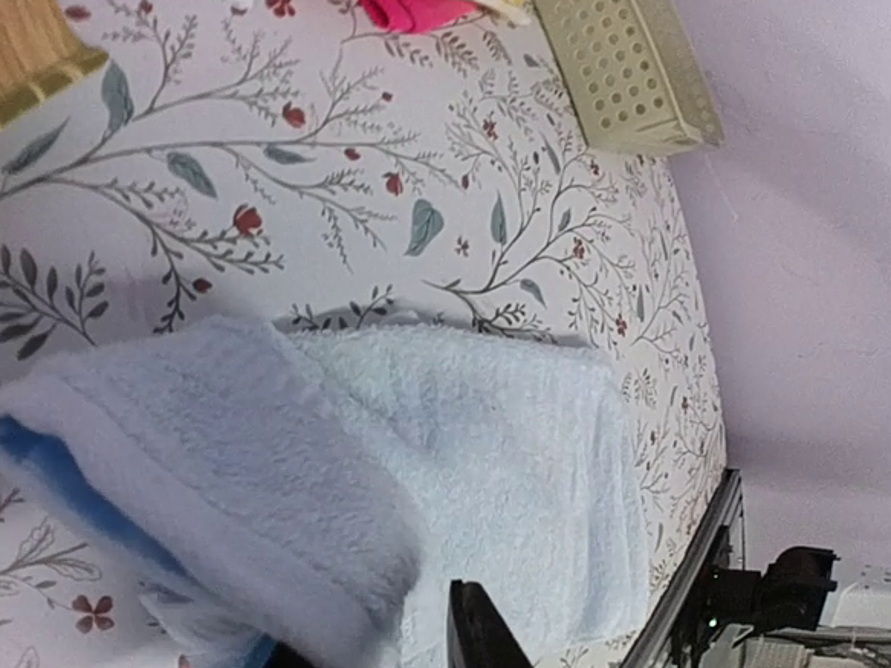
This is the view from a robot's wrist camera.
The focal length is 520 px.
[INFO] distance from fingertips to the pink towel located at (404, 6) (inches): 10
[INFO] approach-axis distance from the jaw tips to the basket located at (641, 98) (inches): 12
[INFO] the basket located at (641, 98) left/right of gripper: right
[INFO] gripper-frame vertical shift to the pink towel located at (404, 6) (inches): up by 6
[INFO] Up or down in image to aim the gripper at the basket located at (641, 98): up
